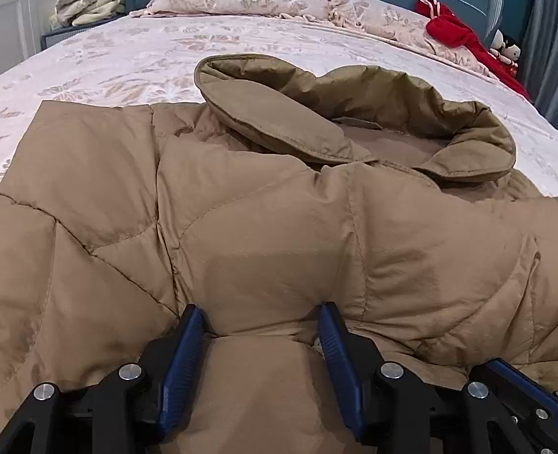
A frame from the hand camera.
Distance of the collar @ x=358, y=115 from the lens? It's roughly 237 millimeters from the lens.
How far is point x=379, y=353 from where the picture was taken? Roughly 83 millimeters.
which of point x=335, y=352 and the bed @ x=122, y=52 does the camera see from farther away That would be the bed @ x=122, y=52.
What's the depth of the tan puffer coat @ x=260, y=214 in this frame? Estimated at 113 millimeters.
